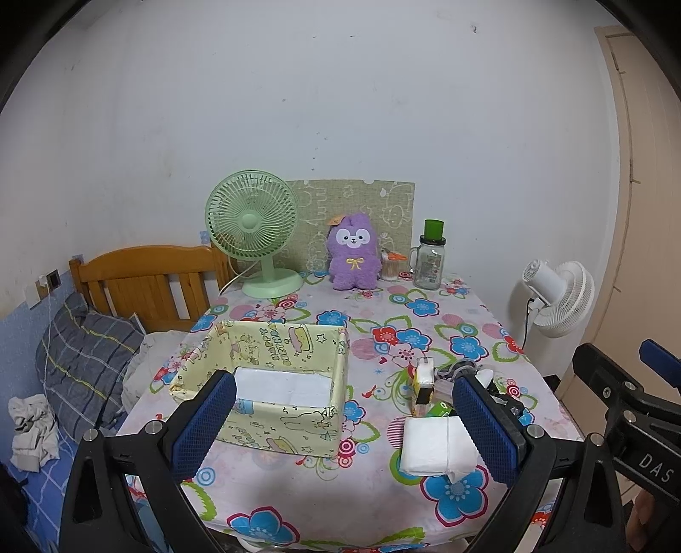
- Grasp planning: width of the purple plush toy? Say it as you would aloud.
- twelve centimetres
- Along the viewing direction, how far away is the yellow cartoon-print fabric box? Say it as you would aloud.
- thirty-eight centimetres
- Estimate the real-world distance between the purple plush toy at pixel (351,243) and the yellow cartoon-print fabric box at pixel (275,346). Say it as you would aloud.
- forty centimetres
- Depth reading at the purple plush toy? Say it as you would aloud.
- sixty-nine centimetres
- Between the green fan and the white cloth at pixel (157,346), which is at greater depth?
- the white cloth
